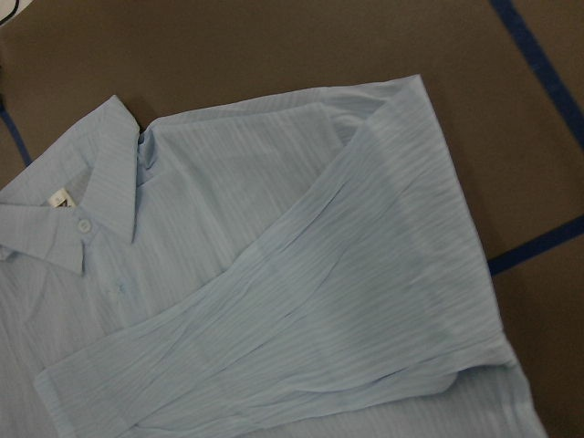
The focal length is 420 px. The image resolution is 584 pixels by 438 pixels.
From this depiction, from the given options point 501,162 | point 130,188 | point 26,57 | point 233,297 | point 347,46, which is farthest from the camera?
point 26,57

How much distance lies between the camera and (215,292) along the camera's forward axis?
1.123ft

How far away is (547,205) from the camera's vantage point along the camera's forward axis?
0.256 meters

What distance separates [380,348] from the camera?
11.55 inches

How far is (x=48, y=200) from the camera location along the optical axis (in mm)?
404

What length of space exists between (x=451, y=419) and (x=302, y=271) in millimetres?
141

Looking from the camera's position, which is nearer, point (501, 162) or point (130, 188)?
point (501, 162)

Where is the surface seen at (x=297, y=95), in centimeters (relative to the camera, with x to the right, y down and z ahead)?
(0.3, -8.9, 30.7)

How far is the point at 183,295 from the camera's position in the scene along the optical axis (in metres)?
0.356

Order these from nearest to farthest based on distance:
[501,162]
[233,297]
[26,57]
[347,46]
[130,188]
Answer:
[501,162] < [347,46] < [233,297] < [130,188] < [26,57]

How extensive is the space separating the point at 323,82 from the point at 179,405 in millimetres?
292

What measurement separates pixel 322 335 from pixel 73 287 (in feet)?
0.816

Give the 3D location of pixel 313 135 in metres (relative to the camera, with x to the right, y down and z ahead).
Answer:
(0.015, -0.059, 0.305)

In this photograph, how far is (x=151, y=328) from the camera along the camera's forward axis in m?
0.369

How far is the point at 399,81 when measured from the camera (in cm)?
28.1

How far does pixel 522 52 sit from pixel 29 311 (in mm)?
481

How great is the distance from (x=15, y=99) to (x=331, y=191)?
332 millimetres

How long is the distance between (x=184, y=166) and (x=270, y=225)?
0.090 metres

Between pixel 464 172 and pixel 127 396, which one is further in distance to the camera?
pixel 127 396

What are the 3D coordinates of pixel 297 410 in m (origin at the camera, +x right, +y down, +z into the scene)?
(0.004, 0.147, 0.322)

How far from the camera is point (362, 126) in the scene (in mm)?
283

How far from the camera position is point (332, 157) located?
30.1 cm

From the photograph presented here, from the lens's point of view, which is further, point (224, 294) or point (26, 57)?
point (26, 57)
